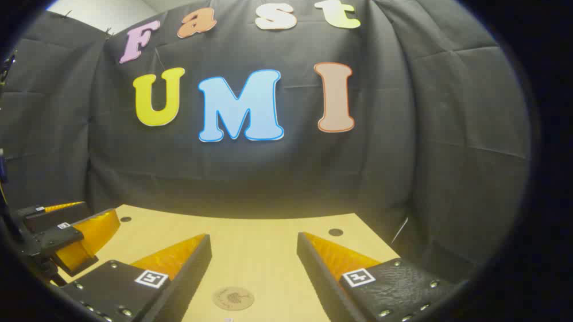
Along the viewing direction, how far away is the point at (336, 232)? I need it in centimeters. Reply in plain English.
The estimated depth of the point at (336, 232) from the camera is 60.1 cm.
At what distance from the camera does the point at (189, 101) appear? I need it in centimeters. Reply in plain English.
From the lens, the point at (189, 101) is about 68.4 cm away.
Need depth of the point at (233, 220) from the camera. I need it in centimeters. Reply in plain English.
From where the picture was taken, the point at (233, 220) is about 67.9 cm away.
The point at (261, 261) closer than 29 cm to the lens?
nope
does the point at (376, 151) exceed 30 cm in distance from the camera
yep
